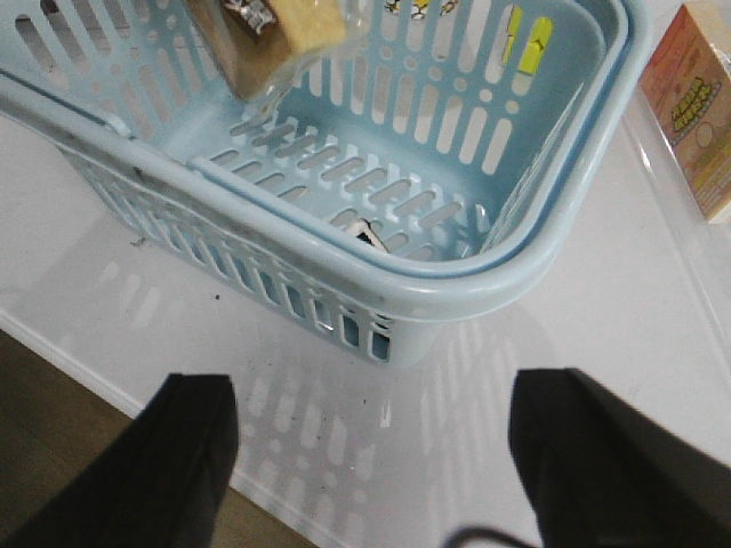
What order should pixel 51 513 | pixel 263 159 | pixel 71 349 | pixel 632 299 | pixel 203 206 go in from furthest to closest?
pixel 263 159
pixel 632 299
pixel 71 349
pixel 203 206
pixel 51 513

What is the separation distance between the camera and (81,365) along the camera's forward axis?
14.55 inches

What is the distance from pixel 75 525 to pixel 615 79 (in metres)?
0.264

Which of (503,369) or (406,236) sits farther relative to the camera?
(406,236)

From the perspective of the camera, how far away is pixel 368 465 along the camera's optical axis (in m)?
0.346

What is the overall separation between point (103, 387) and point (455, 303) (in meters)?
0.266

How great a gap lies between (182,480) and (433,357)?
0.313 m

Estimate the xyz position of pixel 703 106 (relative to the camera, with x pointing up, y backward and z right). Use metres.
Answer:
(0.116, -0.429, 0.258)

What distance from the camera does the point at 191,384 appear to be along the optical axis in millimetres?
103

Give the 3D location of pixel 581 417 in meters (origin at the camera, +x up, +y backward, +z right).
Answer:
(-0.025, -0.090, 0.035)

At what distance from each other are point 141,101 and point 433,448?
0.311 metres

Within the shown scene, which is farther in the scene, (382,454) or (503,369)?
(503,369)

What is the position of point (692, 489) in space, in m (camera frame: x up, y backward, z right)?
(-0.028, -0.069, 0.040)

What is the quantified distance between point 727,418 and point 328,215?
30.2 cm

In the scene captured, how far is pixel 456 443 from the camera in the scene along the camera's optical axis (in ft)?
1.164

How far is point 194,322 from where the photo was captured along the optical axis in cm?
38.7

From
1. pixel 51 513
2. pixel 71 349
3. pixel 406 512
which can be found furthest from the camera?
pixel 71 349

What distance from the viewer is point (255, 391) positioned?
36.6 centimetres

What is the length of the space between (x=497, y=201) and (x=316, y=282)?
0.247 m

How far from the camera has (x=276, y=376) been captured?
1.217 feet

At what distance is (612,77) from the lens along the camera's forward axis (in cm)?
25.7

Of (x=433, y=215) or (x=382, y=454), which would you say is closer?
(x=382, y=454)

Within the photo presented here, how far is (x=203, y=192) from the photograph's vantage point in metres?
0.215
